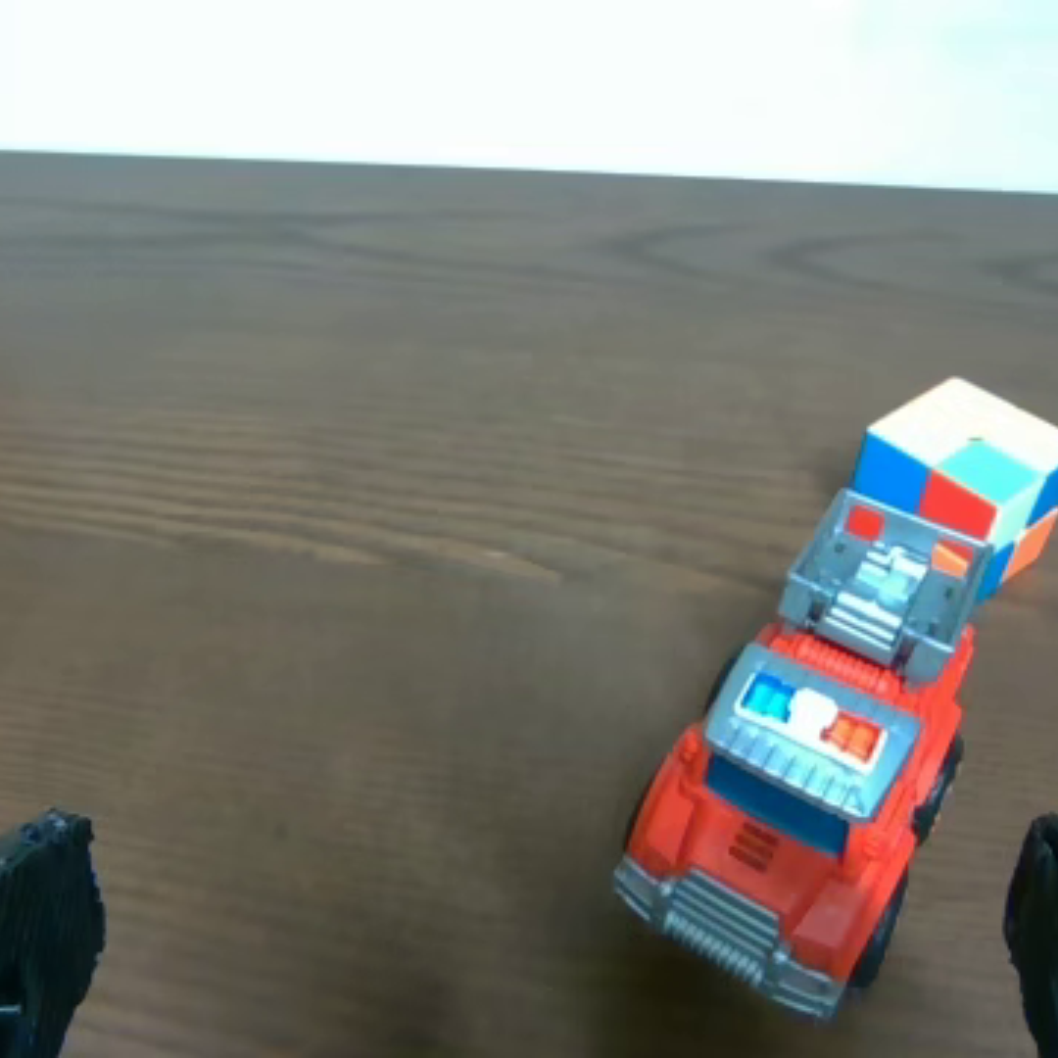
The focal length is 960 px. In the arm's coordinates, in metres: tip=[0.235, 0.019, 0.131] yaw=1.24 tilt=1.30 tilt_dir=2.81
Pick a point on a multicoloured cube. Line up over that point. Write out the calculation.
Multicoloured cube: at (965, 459)
Where the gripper would land: below the picture
Error right in the picture ≈ 0.131 m
Error up in the picture ≈ 0.187 m
Picture right, in the arm's axes = (cos(yaw), sin(yaw)) = (cos(1.24), sin(1.24)) = (0.325, 0.946)
Picture up, in the arm's axes = (-sin(yaw), cos(yaw)) = (-0.946, 0.325)
Move = error right × picture right + error up × picture up = 0.131 × (0.325, 0.946) + 0.187 × (-0.946, 0.325) = (-0.134, 0.185) m
Target = tip + move = (0.235, 0.019) + (-0.134, 0.185) = (0.101, 0.204) m
Length of the move = √((-0.134)² + 0.185²) = 0.228 m
Lined up to begin with (within 0.02 m)? 0.228 ≥ 0.02, so no
